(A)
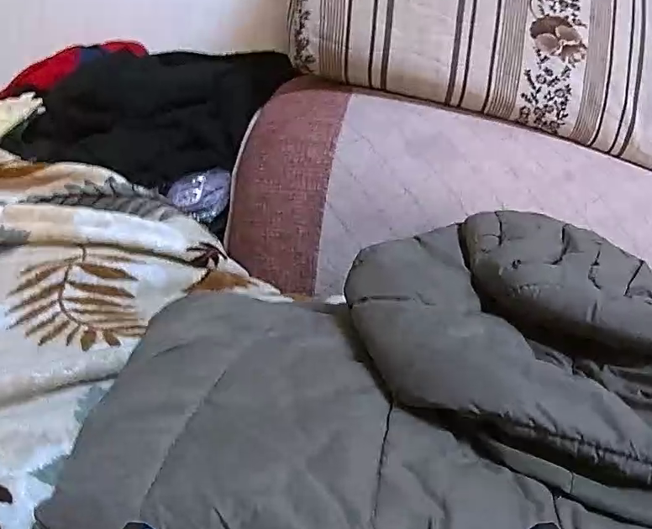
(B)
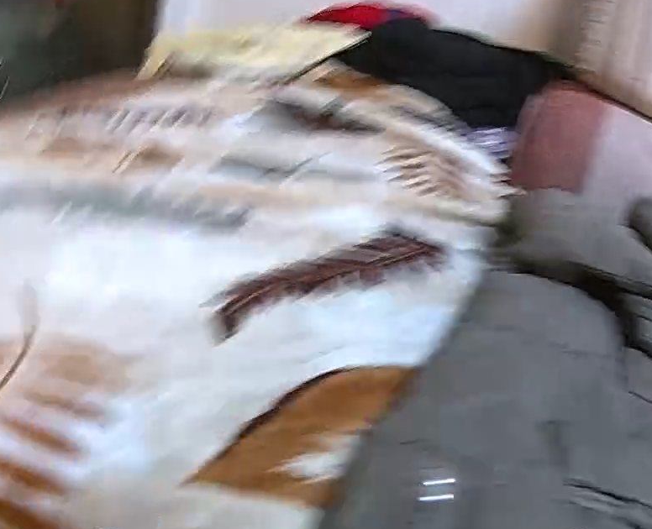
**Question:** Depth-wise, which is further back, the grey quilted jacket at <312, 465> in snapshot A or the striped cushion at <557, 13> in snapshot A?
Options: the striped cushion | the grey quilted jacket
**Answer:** the striped cushion

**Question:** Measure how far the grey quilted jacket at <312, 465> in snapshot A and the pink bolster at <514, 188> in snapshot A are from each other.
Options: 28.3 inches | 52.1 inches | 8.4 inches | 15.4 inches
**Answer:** 15.4 inches

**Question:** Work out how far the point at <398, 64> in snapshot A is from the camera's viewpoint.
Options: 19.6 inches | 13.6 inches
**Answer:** 19.6 inches

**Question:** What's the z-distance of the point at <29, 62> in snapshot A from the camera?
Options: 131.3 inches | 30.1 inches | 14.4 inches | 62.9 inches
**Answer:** 30.1 inches

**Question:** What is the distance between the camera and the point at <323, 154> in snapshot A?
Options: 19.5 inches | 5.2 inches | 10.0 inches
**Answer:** 19.5 inches

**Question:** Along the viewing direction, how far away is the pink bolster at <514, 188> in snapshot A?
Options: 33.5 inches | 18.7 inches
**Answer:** 18.7 inches

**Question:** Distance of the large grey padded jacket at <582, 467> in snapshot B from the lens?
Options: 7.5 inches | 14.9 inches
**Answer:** 7.5 inches

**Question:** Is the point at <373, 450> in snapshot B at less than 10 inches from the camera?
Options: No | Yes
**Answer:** Yes

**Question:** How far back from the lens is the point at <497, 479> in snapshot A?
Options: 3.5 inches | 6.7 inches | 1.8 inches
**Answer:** 6.7 inches

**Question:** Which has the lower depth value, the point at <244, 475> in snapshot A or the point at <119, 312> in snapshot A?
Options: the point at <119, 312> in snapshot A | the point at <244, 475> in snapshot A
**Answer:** the point at <244, 475> in snapshot A

